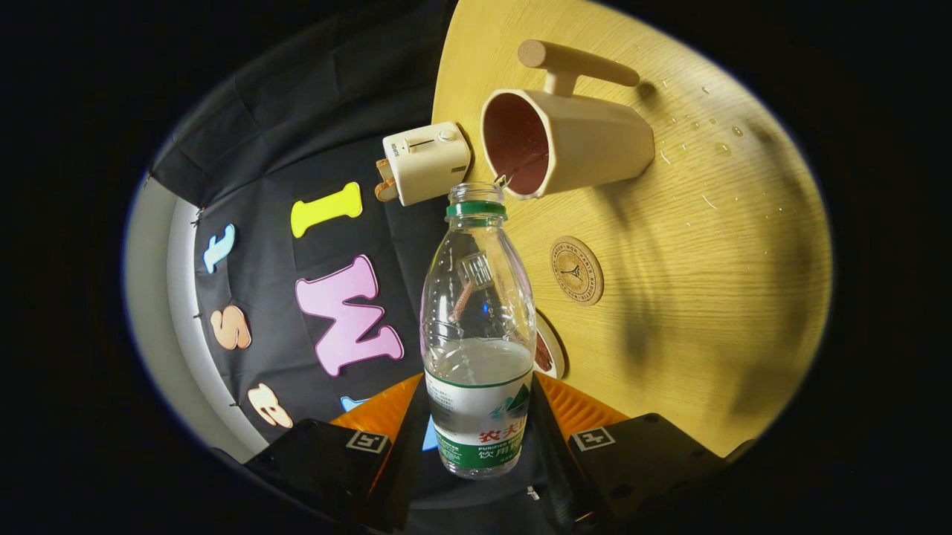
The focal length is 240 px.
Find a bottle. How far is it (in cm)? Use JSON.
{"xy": [477, 309], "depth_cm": 10.2}
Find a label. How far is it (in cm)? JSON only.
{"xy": [480, 413], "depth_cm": 9.8}
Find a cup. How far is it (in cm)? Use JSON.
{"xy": [567, 142], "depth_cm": 9.0}
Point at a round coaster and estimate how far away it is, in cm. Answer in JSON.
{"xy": [576, 270], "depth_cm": 27.3}
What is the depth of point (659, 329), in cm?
17.9
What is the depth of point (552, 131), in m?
0.084
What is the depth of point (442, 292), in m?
0.105
